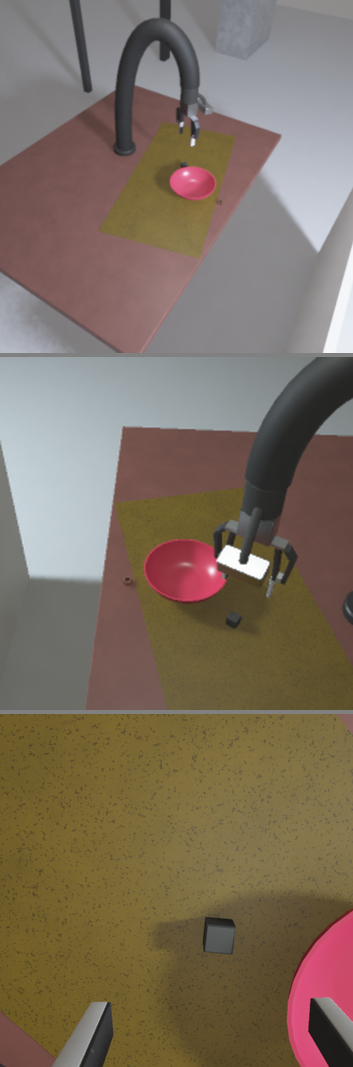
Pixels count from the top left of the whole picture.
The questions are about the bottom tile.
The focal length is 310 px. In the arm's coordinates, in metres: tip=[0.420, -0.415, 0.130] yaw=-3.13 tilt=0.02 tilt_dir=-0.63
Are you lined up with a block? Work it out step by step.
Block: pixel (218, 935)
Where the gripper would land: (200, 917)
Offset right in the image ~ 0.012 m
Offset up in the image ~ -0.008 m
Image right, in the arm's axes = (cos(yaw), sin(yaw)) = (cos(-3.13), sin(-3.13)) = (-1.000, -0.012)
Image up, in the arm's axes = (-sin(yaw), cos(yaw)) = (0.012, -1.000)
Move = offset right * image right + offset up * image up = 0.012 * (-1.000, -0.012) + (-0.008) * (0.012, -1.000) = (-0.012, 0.008) m
Goal = tip + move = (0.420, -0.415) + (-0.012, 0.008) = (0.408, -0.407) m
Length of the move = sqrt((-0.012)**2 + 0.008**2) = 0.014 m
Lined up (within 0.02 m)? 0.014 < 0.02, so yes
